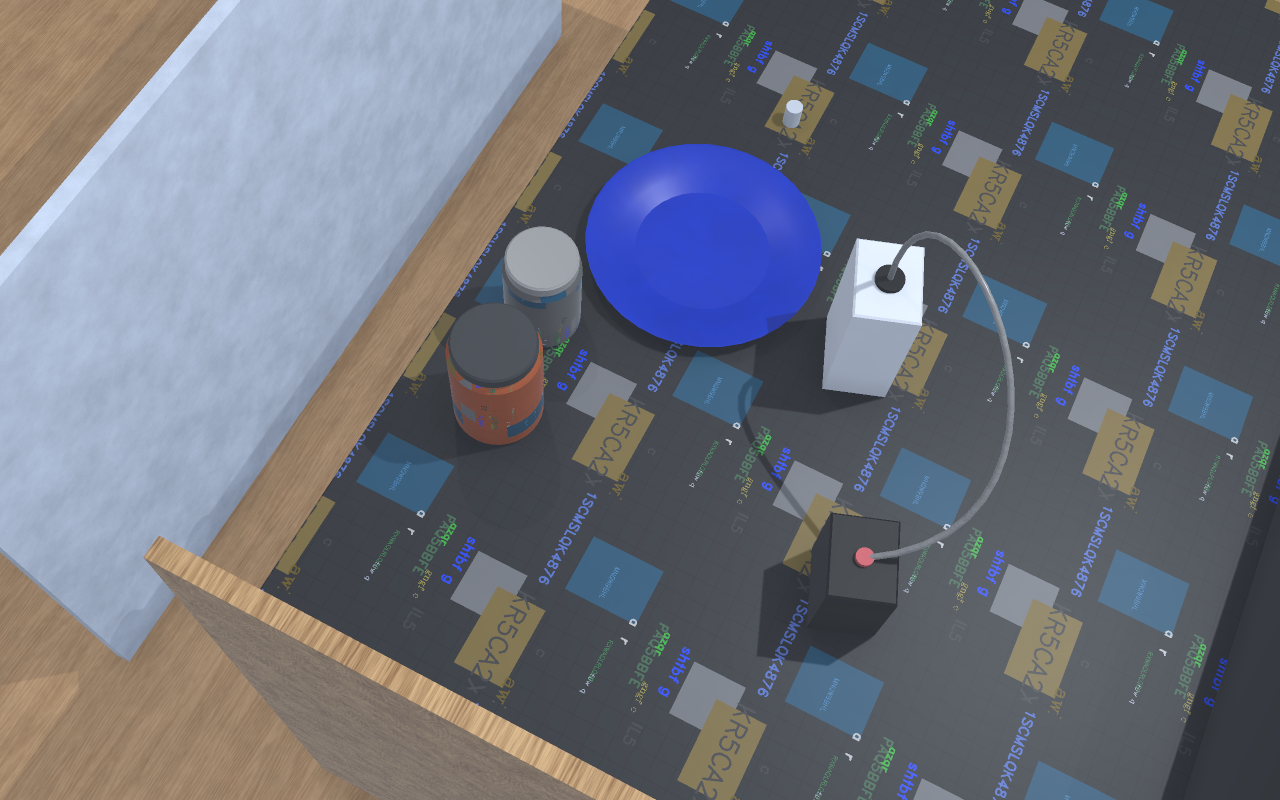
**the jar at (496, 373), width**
~0.3 feet

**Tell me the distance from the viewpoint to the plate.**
~4.8 feet

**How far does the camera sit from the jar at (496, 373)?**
~4.0 feet

